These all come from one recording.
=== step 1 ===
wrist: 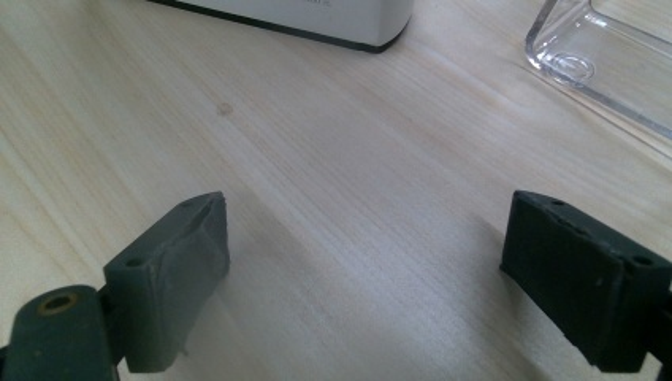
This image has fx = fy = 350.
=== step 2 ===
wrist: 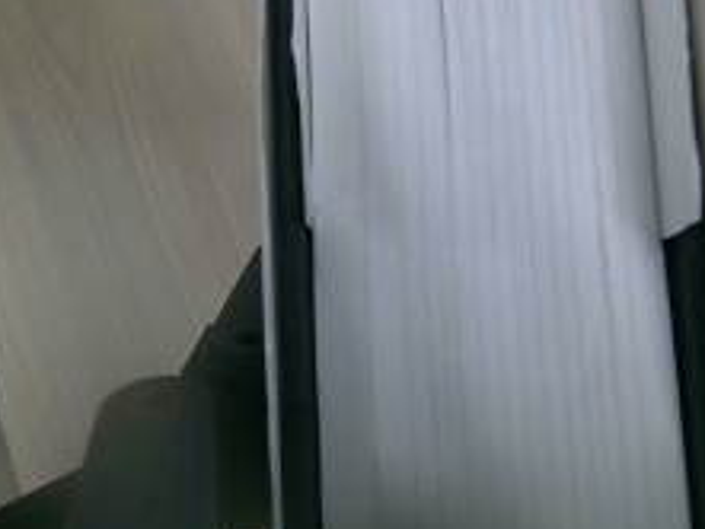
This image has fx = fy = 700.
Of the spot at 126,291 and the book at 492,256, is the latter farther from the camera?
nope
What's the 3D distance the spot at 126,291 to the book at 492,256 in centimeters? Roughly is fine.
23 centimetres
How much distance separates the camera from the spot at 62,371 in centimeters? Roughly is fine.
28 centimetres
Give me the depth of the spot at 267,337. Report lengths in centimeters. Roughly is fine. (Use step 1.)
9 centimetres
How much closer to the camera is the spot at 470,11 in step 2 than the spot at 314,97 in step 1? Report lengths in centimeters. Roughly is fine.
6 centimetres
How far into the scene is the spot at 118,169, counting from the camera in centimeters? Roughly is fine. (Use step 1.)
12 centimetres
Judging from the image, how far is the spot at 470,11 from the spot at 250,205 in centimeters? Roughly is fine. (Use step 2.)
22 centimetres
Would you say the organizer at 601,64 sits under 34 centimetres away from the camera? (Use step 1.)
yep
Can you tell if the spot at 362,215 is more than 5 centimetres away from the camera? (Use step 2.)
yep
